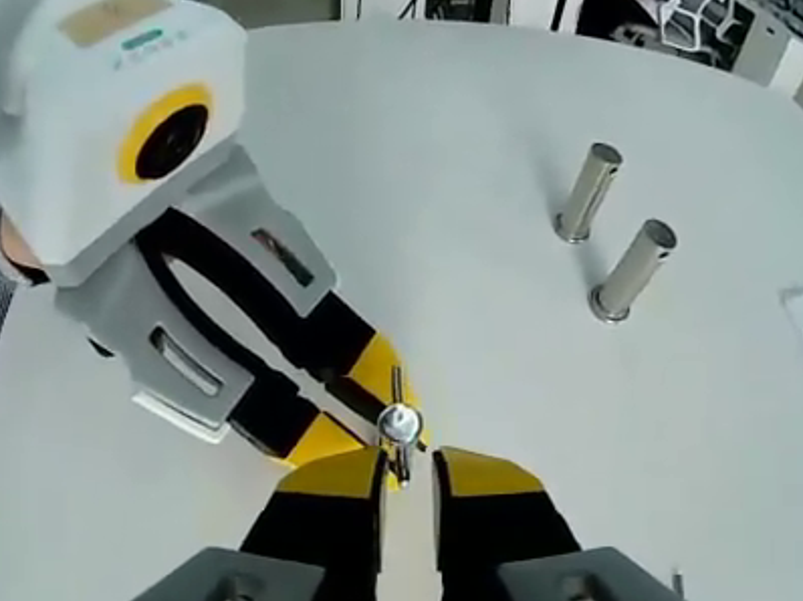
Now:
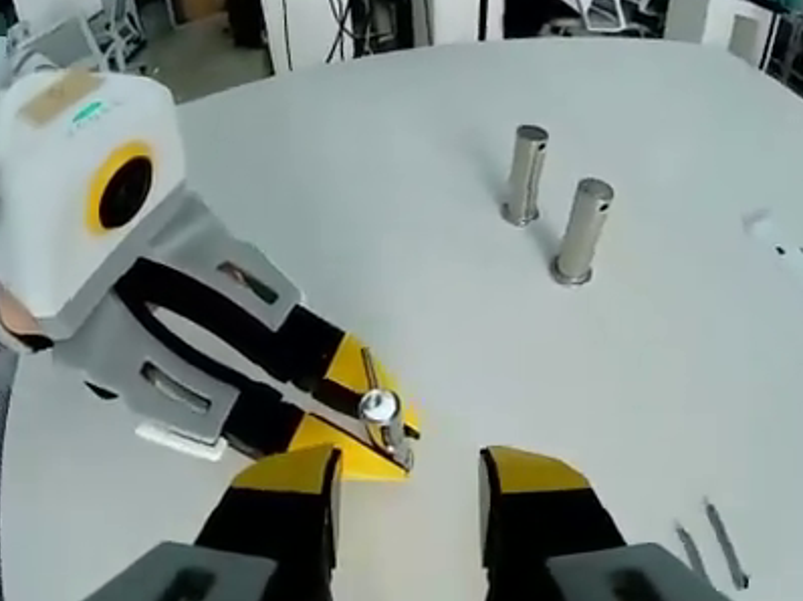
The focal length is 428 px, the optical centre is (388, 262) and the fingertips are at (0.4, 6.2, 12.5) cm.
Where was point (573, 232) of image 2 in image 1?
[623, 269]
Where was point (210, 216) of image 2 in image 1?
[256, 177]
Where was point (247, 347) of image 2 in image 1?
[269, 327]
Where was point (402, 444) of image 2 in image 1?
[409, 458]
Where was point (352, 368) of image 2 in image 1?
[377, 374]
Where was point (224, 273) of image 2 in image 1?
[258, 240]
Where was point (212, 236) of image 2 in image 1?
[253, 199]
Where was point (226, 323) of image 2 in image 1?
[252, 297]
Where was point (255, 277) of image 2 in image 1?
[291, 252]
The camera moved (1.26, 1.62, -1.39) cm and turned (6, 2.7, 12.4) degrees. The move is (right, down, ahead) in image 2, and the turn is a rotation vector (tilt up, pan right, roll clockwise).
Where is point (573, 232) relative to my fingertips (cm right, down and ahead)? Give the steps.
Same point in image 1: (623, 269)
Lens distortion: significant, but it mostly cancels in the depth
Without the rotation = (623, 269) rotated by (-6, -2.7, -12.4) degrees = (599, 265)
Parallax in y = 265 - 232 = 33 px
Pixels from centre = 265 - 262 = 3 px
Depth = (focal length × move down - pixels from centre × move ahead) / parallax = (428 × 1.62 - 3 × (-1.39)) / 33 = (693.36 - (-4.17)) / 33 = 697.53 / 33 = 21.1 cm
Right of the camera ≈ 9.8 cm
Down from the camera ≈ -1.6 cm
From the fingertips = (right, down, depth) - fingertips = (9.8, -1.6, 21.1) - (0.4, 6.2, 12.5) = (9.4, -7.8, 8.6) cm
If I closed now, would that point be between the fingertips? no
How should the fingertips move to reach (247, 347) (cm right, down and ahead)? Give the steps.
Same point in image 1: (269, 327)
Lens distortion: small
Without the rotation = (269, 327) rotated by (-6, -2.7, -12.4) degrees = (266, 402)
Parallax in y = 402 - 347 = 55 px
Pixels from centre = 402 - 262 = 140 px
Depth = (focal length × move down - pixels from centre × move ahead) / parallax = (428 × 1.62 - 140 × (-1.39)) / 55 = (693.36 - (-194.6)) / 55 = 887.96 / 55 = 16.1 cm
Right of the camera ≈ -5.6 cm
Down from the camera ≈ 3.4 cm
From the fingertips = (right, down, depth) - fingertips = (-5.6, 3.4, 16.1) - (0.4, 6.2, 12.5) = (-6.0, -2.8, 3.6) cm
If I closed now, would that point be between the fingertips? no
